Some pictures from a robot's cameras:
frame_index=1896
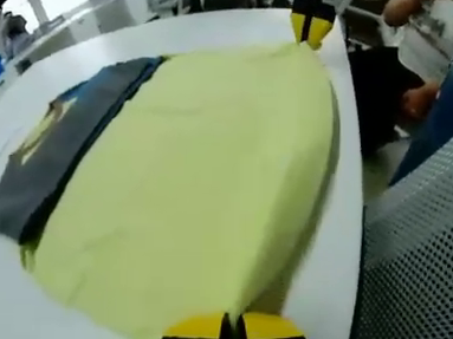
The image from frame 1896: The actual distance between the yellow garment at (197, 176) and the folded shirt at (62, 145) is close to 8.1 inches.
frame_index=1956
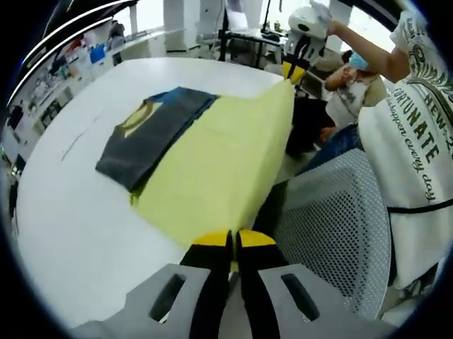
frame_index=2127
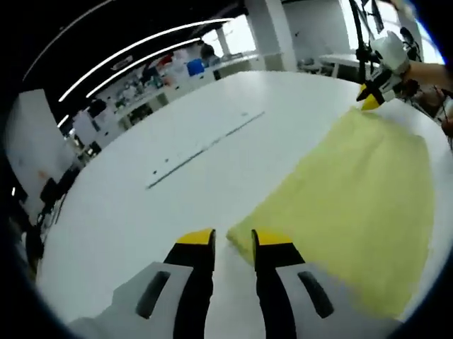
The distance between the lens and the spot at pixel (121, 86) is 144.3 inches.
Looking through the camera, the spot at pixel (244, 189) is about 7.2 inches away.
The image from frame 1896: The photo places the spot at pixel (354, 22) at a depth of 46.5 inches.
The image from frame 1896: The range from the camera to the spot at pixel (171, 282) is 5.7 inches.
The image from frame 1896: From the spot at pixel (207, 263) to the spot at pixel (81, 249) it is 4.3 inches.
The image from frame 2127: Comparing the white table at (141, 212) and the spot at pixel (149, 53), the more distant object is the spot at pixel (149, 53).
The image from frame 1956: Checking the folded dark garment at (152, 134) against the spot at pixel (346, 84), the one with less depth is the folded dark garment at (152, 134).
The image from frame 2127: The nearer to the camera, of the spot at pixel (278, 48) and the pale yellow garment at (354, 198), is the pale yellow garment at (354, 198).
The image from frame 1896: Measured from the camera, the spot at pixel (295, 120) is 8.4 inches away.
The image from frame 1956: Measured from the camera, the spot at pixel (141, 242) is 7.2 inches away.
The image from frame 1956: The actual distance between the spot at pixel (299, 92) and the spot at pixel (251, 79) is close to 51.1 inches.
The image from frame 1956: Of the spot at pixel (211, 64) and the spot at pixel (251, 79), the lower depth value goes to the spot at pixel (251, 79).
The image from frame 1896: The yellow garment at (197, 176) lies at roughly 7.8 inches from the camera.
